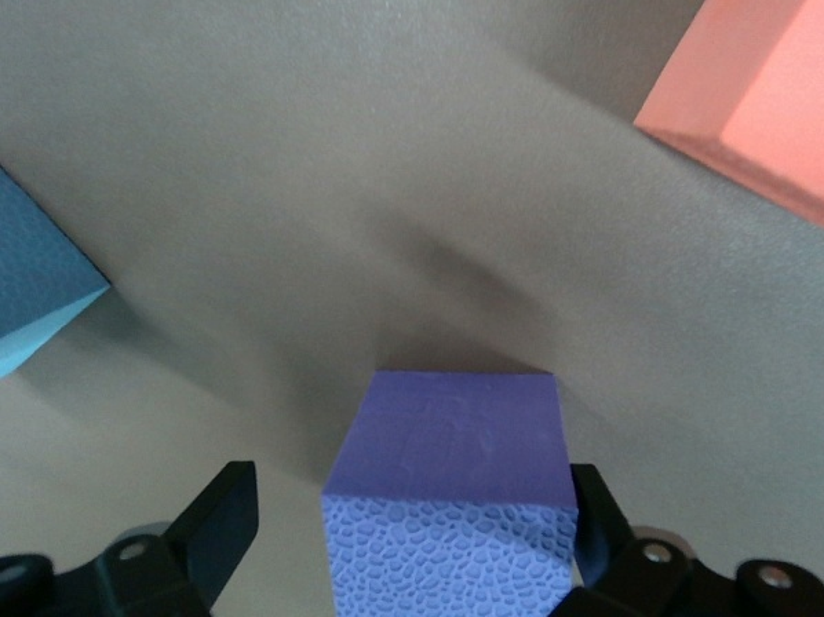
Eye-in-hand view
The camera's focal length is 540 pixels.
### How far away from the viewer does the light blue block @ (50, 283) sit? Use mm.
161 mm.

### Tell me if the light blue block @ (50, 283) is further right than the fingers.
No.

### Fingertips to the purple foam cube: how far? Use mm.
45 mm.

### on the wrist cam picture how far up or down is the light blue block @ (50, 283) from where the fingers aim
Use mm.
Up 65 mm.

